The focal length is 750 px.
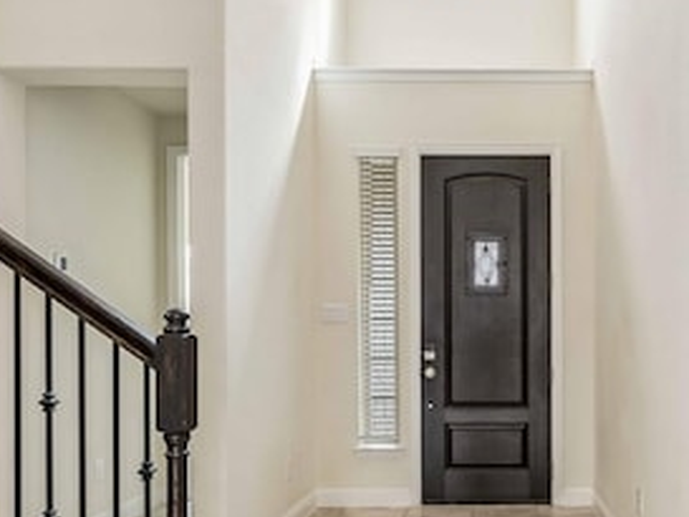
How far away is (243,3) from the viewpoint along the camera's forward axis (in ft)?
12.2

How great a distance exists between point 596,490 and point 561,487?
250 millimetres

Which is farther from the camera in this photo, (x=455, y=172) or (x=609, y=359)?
(x=455, y=172)

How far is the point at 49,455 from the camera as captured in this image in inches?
77.7

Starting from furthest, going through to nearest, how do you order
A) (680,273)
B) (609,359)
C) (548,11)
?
1. (548,11)
2. (609,359)
3. (680,273)

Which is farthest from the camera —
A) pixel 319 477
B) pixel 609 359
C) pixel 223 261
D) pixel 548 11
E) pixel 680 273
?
pixel 548 11

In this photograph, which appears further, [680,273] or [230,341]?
[230,341]

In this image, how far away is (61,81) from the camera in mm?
3716

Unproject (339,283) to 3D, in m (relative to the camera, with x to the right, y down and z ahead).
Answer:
(-0.01, 0.18, 4.94)

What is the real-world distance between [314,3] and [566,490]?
351 centimetres

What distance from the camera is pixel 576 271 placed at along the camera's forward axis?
470cm

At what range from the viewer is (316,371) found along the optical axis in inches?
193

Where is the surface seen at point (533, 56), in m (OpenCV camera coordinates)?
(1.55, -1.62, 6.16)

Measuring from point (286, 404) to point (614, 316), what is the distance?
188cm

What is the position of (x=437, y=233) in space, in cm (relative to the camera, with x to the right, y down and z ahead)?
(62, -15, 490)

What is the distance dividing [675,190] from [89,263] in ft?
9.85

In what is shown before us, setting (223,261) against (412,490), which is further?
(412,490)

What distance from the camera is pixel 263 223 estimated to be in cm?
397

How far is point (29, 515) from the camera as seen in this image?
12.0 feet

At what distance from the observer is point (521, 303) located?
476cm

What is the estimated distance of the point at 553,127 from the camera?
4.83m

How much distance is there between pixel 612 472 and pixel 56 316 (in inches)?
114

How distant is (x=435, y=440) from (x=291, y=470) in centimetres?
100
